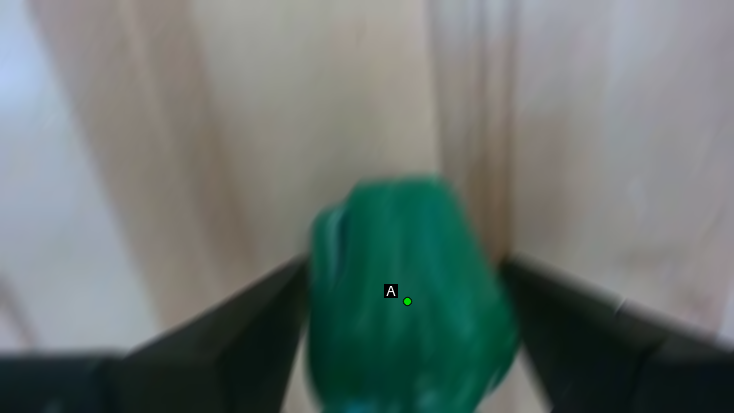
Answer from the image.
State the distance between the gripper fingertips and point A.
0.029m
